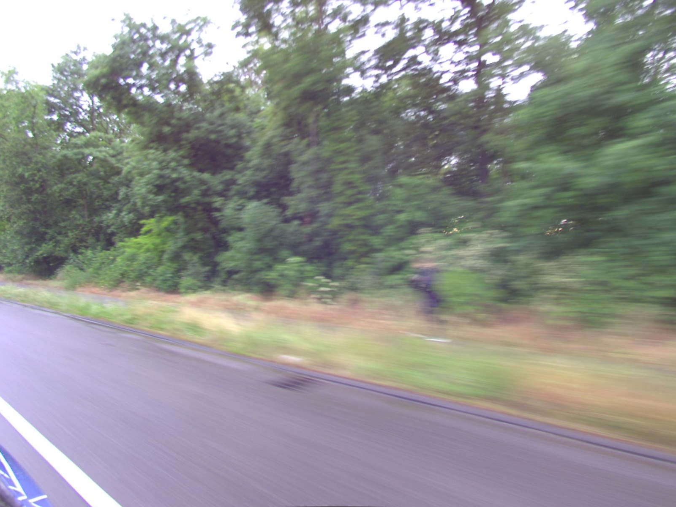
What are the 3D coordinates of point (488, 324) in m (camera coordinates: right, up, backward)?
(3.51, -1.61, -9.87)

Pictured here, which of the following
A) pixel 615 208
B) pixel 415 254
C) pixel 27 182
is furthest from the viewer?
pixel 27 182

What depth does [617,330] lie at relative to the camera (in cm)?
771

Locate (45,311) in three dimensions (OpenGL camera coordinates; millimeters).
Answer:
(-9518, -1843, -13745)

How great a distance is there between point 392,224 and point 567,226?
285 inches

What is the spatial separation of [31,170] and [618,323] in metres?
38.6

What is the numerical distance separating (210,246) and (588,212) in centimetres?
1750

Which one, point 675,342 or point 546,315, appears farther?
point 546,315

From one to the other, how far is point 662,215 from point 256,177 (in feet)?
56.4

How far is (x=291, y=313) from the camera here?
12406 mm

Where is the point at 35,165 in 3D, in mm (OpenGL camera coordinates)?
(-23790, 6747, -33101)

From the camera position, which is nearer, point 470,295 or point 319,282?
point 470,295

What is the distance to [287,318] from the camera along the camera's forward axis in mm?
12508

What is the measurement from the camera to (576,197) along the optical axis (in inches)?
371

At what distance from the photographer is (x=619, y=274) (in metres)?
8.49

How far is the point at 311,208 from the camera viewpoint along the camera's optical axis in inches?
667

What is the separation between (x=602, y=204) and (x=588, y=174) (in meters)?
0.75

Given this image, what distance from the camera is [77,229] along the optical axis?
1340 inches

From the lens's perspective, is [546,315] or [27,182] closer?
[546,315]

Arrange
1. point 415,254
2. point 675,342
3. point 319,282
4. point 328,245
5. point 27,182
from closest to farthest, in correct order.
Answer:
point 675,342 < point 415,254 < point 319,282 < point 328,245 < point 27,182

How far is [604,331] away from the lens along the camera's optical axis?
27.1 ft

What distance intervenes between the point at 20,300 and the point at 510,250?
19.5 meters

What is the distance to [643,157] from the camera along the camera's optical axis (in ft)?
27.4
